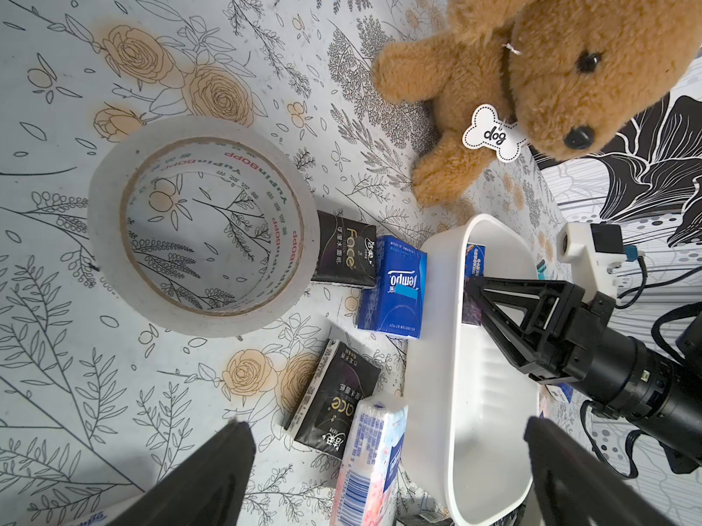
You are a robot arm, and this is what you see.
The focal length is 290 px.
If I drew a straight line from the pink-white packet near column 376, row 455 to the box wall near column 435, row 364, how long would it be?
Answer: Best guess: 0.079 meters.
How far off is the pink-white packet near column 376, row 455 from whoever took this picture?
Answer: Estimated at 0.189 meters.
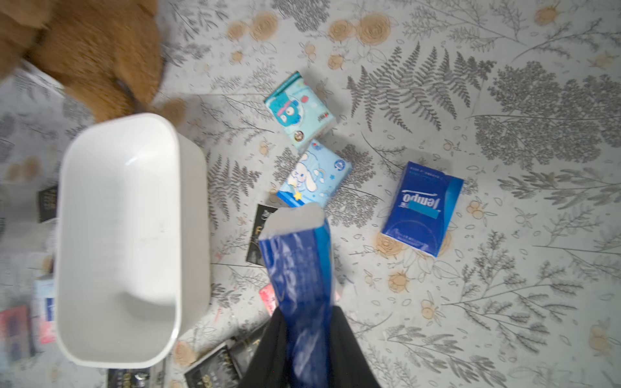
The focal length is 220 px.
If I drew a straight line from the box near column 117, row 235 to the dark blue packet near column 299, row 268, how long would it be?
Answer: Best guess: 0.348 meters.
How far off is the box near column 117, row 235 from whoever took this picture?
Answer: Estimated at 0.304 meters.
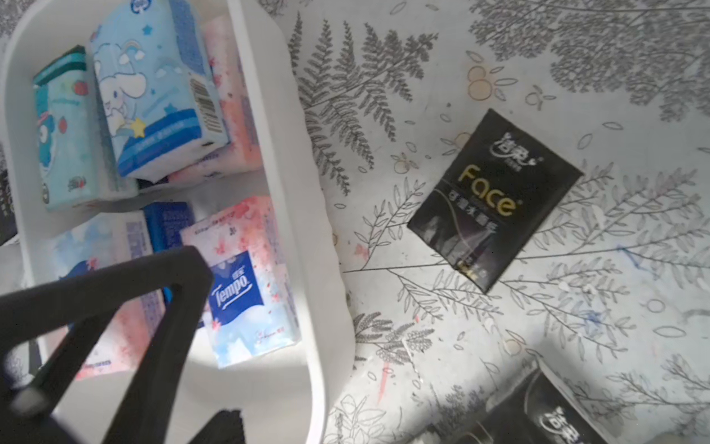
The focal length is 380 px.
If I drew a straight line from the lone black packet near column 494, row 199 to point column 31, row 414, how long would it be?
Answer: Best guess: 0.158 meters.
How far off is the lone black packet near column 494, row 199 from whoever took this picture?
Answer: Estimated at 0.161 meters.
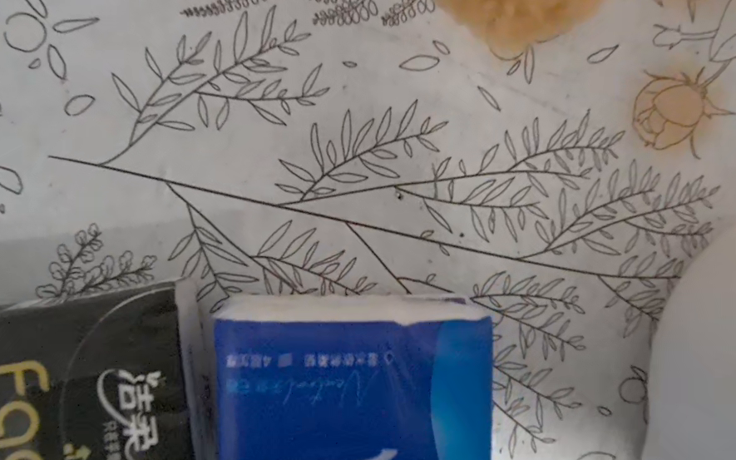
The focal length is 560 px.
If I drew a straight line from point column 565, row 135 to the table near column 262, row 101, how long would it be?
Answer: Best guess: 0.072 meters.
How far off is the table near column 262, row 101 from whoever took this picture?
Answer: Estimated at 0.126 meters.
